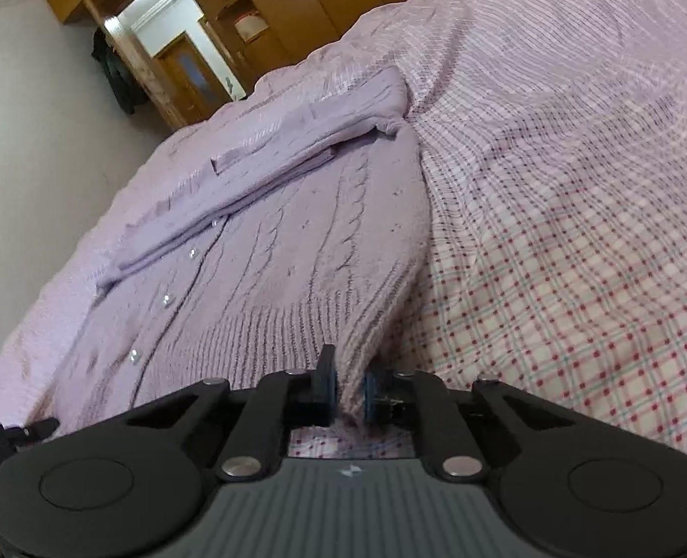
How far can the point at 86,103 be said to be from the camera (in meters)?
2.283

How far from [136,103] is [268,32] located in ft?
4.217

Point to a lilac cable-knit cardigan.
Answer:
(278, 253)

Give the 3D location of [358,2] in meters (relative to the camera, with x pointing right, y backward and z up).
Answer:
(0.092, -2.146, 1.955)

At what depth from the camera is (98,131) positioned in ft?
7.842

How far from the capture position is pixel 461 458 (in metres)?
0.060

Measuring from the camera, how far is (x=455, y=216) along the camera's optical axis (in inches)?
7.31

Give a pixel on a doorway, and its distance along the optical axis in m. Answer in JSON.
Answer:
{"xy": [179, 53], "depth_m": 5.600}

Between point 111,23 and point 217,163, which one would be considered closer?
point 217,163

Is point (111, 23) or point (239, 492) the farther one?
point (111, 23)

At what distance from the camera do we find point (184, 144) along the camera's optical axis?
4.236 ft

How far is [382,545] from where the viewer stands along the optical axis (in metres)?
0.043

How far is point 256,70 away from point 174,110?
2.695 ft

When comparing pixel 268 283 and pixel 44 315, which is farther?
pixel 44 315

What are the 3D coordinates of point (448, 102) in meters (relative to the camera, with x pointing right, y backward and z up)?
(0.098, -0.316, 0.165)

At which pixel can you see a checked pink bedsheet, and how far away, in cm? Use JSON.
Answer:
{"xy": [579, 203], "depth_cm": 14.4}

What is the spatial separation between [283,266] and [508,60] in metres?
0.330

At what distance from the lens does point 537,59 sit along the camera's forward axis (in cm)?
31.0

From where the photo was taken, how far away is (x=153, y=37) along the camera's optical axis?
4.891 metres

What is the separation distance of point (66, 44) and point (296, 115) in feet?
11.003
